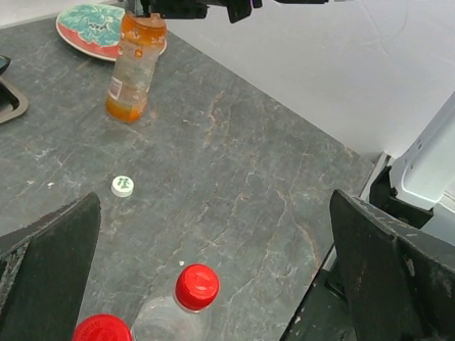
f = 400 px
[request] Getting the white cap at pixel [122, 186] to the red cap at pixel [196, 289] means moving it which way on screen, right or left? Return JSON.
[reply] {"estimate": "right"}
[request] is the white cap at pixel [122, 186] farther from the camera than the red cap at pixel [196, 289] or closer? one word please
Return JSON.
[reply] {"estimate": "farther"}
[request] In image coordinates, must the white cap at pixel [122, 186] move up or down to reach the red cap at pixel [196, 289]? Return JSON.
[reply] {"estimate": "down"}
